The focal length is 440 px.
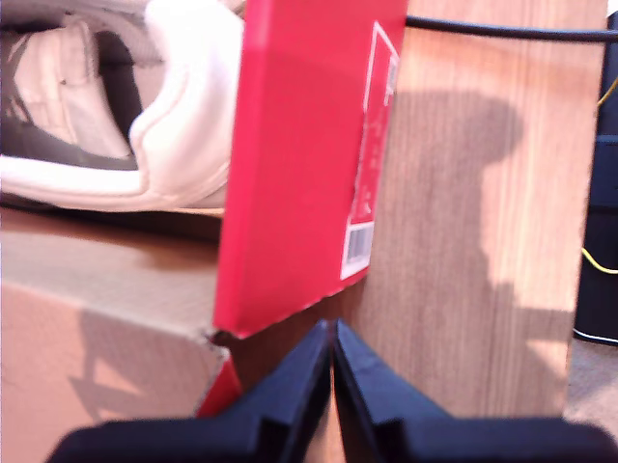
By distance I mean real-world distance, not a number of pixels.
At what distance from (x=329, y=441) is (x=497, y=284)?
9.9cm

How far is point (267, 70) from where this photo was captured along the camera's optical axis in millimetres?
81

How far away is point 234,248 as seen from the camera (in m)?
0.09

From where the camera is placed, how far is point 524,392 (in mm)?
168

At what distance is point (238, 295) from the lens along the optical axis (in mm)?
86

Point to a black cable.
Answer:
[502,33]

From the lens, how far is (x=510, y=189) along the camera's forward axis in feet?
0.54

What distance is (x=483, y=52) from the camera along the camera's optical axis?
16.7cm

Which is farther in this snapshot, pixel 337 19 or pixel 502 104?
pixel 502 104

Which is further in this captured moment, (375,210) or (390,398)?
(375,210)

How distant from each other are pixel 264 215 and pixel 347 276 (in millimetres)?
71

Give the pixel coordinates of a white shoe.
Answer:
(184, 126)

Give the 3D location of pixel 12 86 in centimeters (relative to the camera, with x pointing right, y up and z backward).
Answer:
(-13.9, 7.0, -19.8)

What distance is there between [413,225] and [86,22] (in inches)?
6.25

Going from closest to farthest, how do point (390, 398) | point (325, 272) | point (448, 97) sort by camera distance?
point (390, 398), point (325, 272), point (448, 97)

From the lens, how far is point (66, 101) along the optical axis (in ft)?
0.62

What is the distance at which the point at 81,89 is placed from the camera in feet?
0.61

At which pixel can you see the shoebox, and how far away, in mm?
(300, 145), 100 mm

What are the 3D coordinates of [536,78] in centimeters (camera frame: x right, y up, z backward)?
(7.9, 5.9, -16.1)

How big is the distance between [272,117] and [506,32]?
0.12 metres
